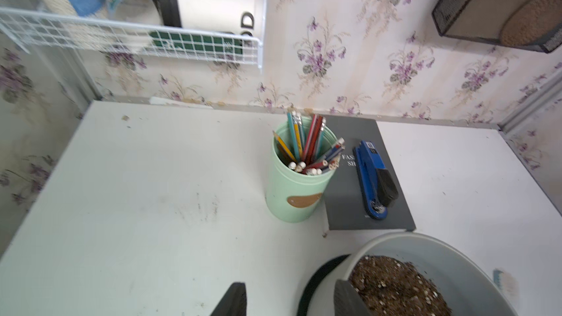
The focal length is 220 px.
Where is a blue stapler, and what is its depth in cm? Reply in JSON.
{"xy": [380, 192], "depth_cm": 38.4}
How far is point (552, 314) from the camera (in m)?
0.404
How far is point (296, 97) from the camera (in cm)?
58.9
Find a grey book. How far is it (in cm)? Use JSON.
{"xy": [347, 216], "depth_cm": 40.1}
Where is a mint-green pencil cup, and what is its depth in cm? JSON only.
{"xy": [294, 190], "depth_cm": 32.6}
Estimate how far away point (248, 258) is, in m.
0.376
